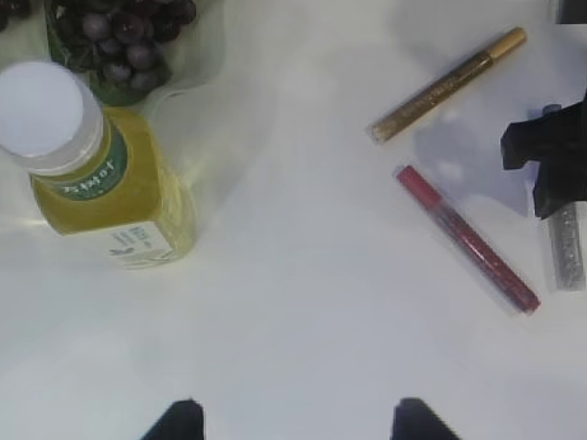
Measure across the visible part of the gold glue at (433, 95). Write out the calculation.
Real size ~ 13.2 cm
Edge pixels: (373, 138), (525, 31)
Size in pixels = sqrt((525 - 373)**2 + (138 - 31)**2) = 186 px
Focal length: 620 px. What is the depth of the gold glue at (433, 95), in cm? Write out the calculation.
Depth = focal length * real size / size in pixels = 620 * 13.2 / 186 = 44.0 cm
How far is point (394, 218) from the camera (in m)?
0.438
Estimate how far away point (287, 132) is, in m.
0.446
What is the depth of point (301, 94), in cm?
45.0
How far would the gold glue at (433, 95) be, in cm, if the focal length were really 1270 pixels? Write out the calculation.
Depth = focal length * real size / size in pixels = 1270 * 13.2 / 186 = 90.1 cm
